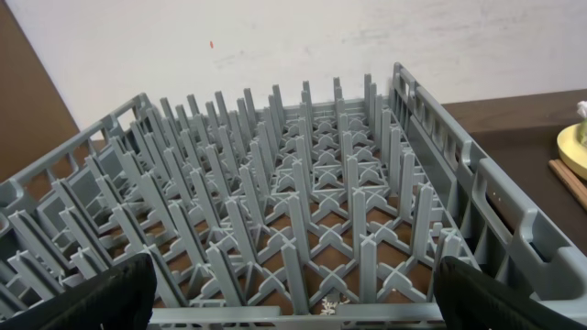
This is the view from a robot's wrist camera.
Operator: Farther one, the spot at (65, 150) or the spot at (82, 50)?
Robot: the spot at (82, 50)
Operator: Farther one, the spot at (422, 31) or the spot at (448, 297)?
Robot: the spot at (422, 31)
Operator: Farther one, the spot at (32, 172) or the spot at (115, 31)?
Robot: the spot at (115, 31)
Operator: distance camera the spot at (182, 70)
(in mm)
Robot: 576 millimeters
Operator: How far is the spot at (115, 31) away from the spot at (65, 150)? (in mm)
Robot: 277 millimeters
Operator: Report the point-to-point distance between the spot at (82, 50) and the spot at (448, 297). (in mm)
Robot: 713 millimeters
